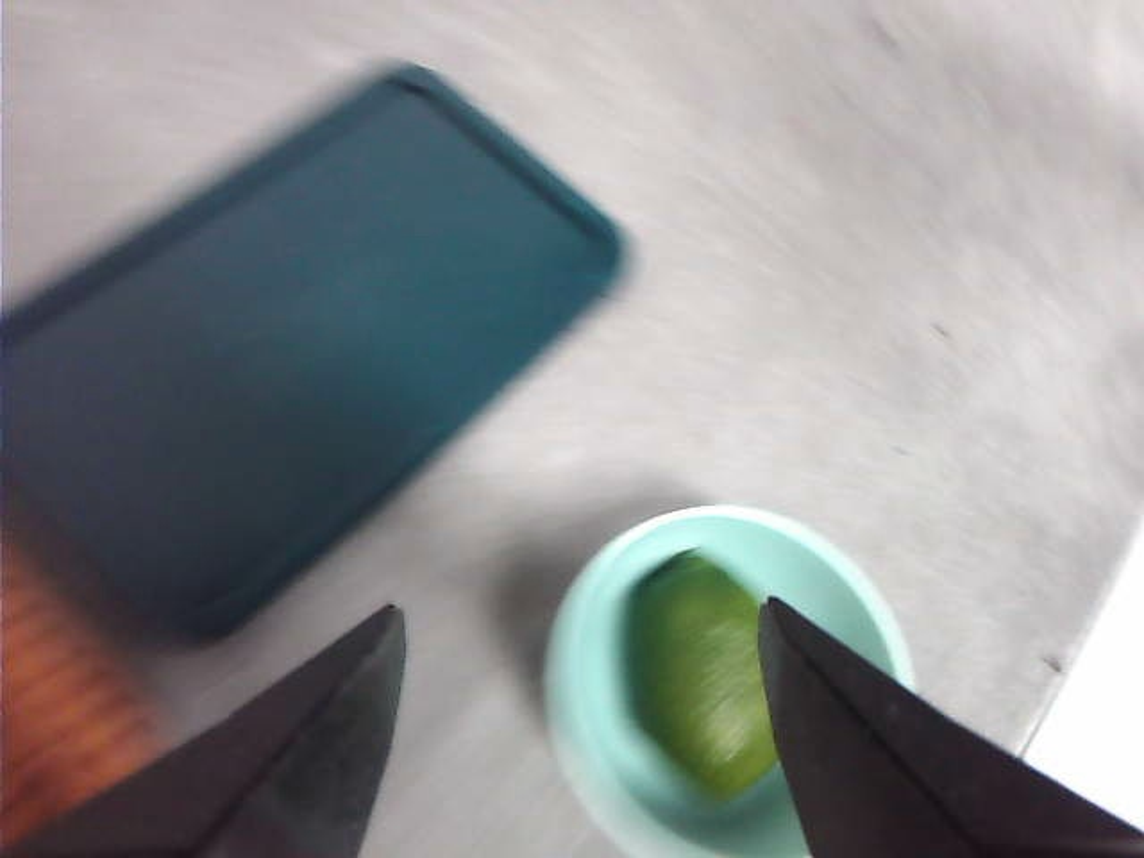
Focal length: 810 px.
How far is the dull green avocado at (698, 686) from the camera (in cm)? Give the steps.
Actual size ≈ 8.2 cm
Edge pixels: (683, 553), (712, 795)
Apparent size = √((712 - 683)² + (795 - 553)²) = 244 px
Distance = focal length × actual size / apparent size = 810 × 8.2 / 244 = 27.2 cm
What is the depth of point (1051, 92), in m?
0.485
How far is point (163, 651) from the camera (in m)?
0.293
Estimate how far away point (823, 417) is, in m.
0.376
